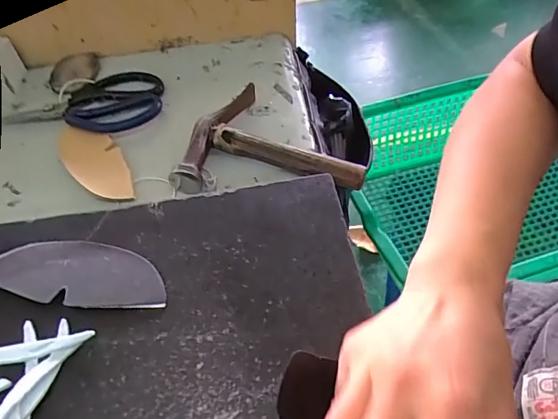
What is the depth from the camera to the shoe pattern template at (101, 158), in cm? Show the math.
Opposite edges: (65, 126), (131, 199)
True size across the line of sight ≈ 9.6 cm
Size in the image = sqrt((131 - 65)^2 + (199 - 126)^2) = 98 px
Focal length ≈ 460 px
Distance from the camera = focal length * true size / size in the image = 460 * 9.6 / 98 = 45.1 cm
